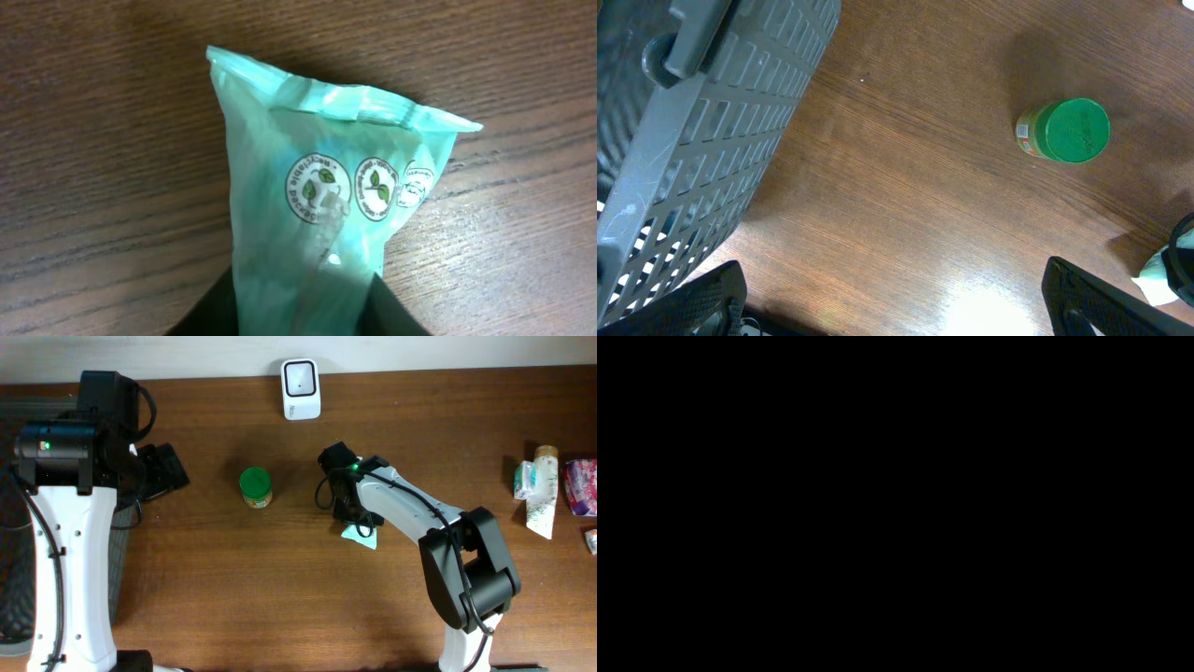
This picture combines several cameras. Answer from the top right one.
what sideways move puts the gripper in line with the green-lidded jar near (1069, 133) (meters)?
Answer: My estimate is 0.173 m right.
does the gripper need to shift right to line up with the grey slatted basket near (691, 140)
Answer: Nope
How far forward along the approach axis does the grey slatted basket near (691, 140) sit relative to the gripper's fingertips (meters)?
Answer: I'd say 0.086 m.
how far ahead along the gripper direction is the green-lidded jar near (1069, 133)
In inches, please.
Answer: Still 8.6 in.
